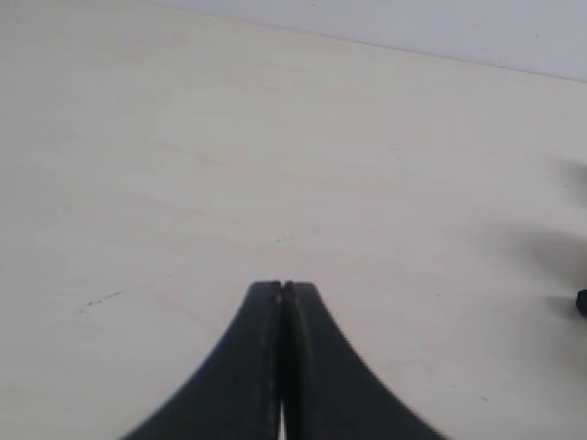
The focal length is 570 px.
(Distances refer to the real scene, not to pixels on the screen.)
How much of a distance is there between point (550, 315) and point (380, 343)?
0.369 ft

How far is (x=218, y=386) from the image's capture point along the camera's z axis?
0.079 m

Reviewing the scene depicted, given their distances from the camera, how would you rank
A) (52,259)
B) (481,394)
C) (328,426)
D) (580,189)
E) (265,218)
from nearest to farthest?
1. (328,426)
2. (481,394)
3. (52,259)
4. (265,218)
5. (580,189)

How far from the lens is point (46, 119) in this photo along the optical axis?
17.77 inches

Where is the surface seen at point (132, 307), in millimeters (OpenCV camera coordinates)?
(-90, 49, 322)

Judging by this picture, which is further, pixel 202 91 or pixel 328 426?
pixel 202 91

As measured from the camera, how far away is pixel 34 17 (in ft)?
1.931

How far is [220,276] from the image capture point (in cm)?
34.8

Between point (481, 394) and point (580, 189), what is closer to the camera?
point (481, 394)

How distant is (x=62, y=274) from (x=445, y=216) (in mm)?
263

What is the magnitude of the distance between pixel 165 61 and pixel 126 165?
0.578 feet

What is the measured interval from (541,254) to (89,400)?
0.301 metres

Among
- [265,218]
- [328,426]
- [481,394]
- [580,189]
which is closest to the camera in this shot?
[328,426]

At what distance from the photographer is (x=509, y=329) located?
0.345 m

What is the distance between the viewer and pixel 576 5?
601 millimetres

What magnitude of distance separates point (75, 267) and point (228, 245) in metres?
0.093

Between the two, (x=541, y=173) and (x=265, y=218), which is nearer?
(x=265, y=218)

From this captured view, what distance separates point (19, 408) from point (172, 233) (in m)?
0.134

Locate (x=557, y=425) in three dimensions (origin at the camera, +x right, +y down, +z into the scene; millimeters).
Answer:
(132, 102, 299)

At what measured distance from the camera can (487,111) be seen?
0.562m

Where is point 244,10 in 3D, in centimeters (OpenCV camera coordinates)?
(-5.7, -24.4, 64.6)

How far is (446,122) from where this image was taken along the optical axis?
0.534 metres

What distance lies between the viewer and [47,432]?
10.50 inches
